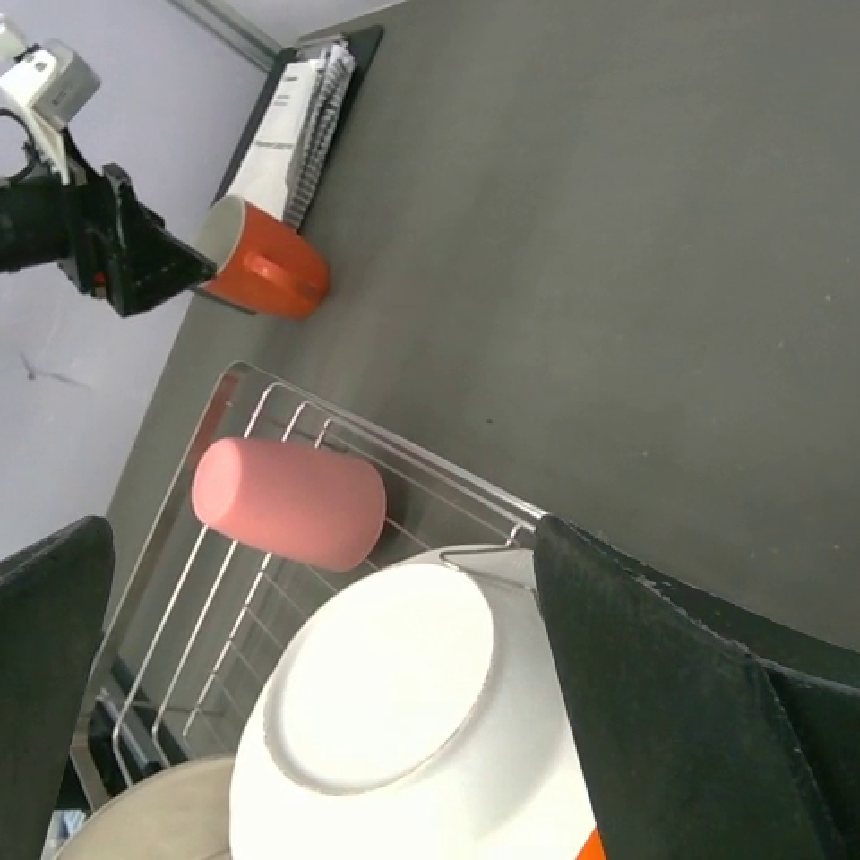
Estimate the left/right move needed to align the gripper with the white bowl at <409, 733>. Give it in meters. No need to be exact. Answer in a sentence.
The left-right offset of the white bowl at <409, 733> with respect to the end effector is 0.03 m right.
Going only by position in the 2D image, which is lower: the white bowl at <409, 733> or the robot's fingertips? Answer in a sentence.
In the 2D image, the white bowl at <409, 733> appears lower than the robot's fingertips.
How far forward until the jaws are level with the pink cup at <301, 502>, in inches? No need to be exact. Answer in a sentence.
Counting only the direction the gripper points, the pink cup at <301, 502> is ahead of the jaw tips by 6 in.
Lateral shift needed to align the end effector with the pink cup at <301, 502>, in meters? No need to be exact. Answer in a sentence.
The left-right offset of the pink cup at <301, 502> with respect to the end effector is 0.02 m left.
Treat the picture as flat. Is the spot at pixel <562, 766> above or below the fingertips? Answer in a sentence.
In the picture, the spot at pixel <562, 766> is below the fingertips.
